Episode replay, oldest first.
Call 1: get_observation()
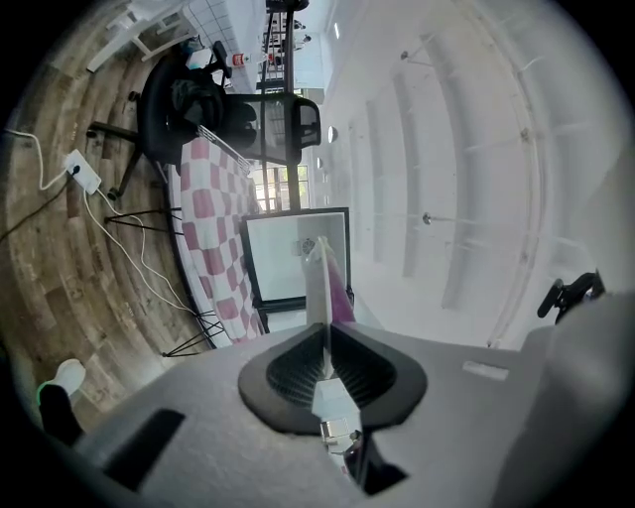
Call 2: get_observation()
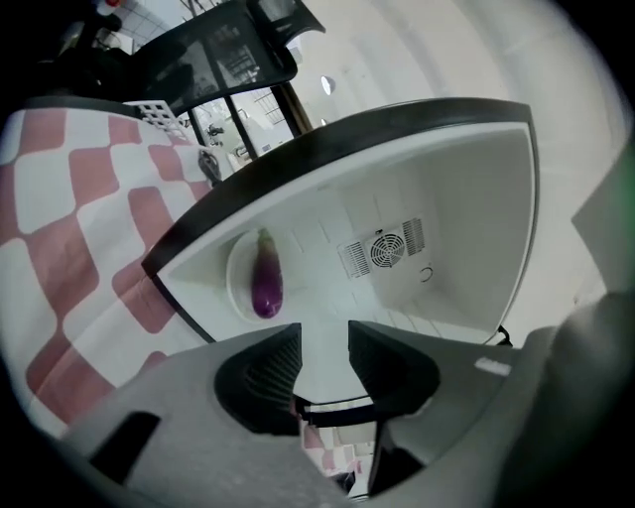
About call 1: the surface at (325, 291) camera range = 11 centimetres
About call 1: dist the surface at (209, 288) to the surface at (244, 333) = 24 centimetres
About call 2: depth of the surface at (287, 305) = 33 centimetres
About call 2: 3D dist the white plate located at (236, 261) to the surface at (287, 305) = 17 centimetres
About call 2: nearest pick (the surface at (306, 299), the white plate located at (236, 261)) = The white plate located at (236, 261)
